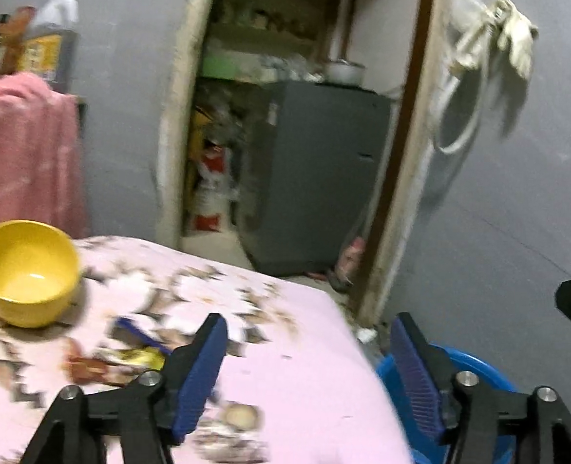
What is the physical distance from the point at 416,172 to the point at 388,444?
2.718 feet

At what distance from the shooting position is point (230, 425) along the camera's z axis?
205mm

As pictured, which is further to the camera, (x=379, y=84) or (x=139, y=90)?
(x=379, y=84)

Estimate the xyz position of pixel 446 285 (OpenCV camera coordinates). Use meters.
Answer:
(0.523, 0.174, 0.867)

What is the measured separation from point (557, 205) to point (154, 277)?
84.0 cm

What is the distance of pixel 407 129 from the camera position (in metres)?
0.874

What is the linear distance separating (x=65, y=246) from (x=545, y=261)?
93.9 centimetres

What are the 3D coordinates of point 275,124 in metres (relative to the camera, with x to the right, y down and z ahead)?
(-0.044, -0.415, 1.100)

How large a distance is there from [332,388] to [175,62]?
0.702 m

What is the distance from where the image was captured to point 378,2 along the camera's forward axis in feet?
4.136

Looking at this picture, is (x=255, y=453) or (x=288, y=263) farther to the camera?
(x=288, y=263)

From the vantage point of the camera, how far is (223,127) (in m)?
1.588

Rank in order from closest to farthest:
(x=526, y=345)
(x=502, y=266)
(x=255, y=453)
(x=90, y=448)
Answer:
(x=90, y=448) → (x=255, y=453) → (x=526, y=345) → (x=502, y=266)

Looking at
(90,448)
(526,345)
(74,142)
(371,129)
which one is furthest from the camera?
(371,129)

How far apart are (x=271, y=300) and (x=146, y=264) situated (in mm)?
172

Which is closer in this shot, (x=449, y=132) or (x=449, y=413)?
(x=449, y=413)

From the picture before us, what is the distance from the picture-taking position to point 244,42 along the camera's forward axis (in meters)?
1.707

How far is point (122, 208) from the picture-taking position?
67.6 cm

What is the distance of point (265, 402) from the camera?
24.8 centimetres

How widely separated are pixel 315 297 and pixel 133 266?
0.857 ft

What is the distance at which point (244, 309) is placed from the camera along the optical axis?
1.129ft

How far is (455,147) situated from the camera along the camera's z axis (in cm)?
75.5

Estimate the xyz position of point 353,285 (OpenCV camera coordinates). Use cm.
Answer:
(27.4, 21.6, 116.9)
